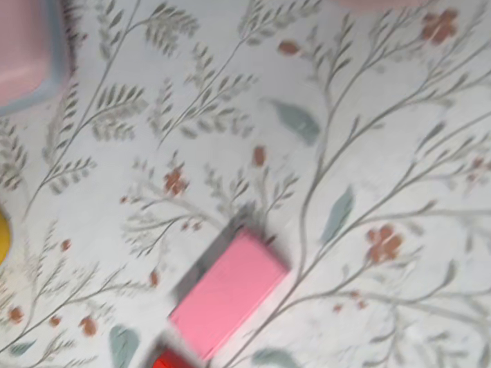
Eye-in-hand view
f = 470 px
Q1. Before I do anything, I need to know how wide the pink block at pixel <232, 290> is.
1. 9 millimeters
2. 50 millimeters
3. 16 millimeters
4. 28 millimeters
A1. 4.

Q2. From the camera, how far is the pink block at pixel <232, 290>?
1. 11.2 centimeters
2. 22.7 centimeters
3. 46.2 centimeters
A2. 2.

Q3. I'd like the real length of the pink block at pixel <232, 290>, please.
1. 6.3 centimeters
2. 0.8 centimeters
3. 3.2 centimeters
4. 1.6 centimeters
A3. 1.

